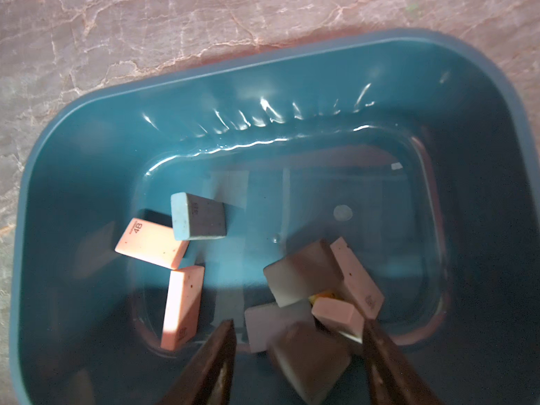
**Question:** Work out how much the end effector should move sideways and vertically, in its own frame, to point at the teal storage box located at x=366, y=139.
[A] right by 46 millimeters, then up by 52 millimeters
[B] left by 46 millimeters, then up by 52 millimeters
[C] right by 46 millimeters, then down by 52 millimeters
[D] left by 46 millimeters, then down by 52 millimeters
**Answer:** [A] right by 46 millimeters, then up by 52 millimeters

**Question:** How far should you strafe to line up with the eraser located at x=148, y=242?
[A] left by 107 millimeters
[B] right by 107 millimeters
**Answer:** [A] left by 107 millimeters

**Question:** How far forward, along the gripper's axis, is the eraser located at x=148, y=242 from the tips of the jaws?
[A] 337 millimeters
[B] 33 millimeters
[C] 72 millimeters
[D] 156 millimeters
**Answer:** [C] 72 millimeters

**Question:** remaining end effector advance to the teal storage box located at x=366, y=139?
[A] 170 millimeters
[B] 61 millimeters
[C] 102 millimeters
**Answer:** [C] 102 millimeters

